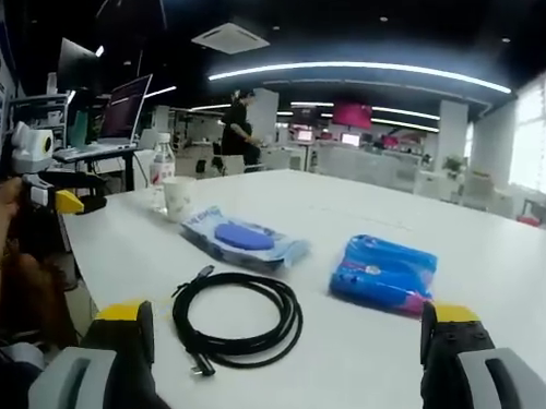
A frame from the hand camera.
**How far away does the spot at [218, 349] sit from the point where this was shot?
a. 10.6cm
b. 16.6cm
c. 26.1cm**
b. 16.6cm

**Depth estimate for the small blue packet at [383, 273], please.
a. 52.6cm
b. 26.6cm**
b. 26.6cm

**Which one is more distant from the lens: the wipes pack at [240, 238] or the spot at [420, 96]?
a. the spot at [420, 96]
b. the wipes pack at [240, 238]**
a. the spot at [420, 96]

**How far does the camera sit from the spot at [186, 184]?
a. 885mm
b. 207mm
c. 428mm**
c. 428mm

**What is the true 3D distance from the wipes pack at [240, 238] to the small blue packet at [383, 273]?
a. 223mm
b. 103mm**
a. 223mm

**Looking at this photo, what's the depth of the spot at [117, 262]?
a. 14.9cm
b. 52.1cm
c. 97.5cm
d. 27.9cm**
d. 27.9cm

